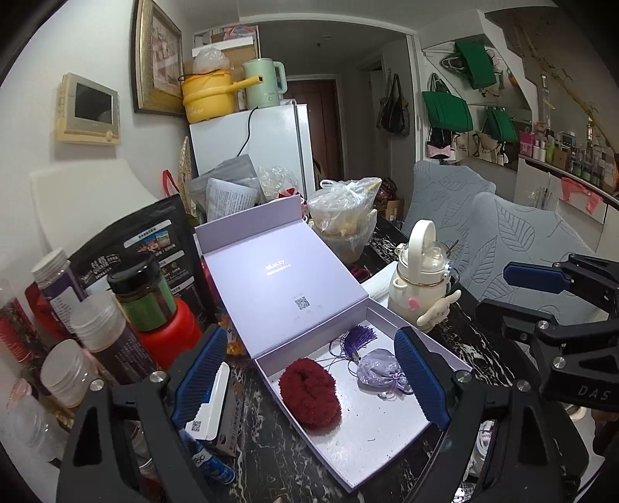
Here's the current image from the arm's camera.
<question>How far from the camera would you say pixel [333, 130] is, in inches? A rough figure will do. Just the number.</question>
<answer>138</answer>
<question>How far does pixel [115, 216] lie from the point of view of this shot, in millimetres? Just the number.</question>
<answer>380</answer>
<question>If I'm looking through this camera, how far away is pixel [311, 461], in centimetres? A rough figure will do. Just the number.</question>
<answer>22</answer>
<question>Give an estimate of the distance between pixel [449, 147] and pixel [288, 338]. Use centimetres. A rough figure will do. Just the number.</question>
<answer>199</answer>
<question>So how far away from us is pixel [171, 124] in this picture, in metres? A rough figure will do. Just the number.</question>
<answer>0.76</answer>
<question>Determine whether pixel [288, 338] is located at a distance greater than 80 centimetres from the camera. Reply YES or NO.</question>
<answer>NO.</answer>
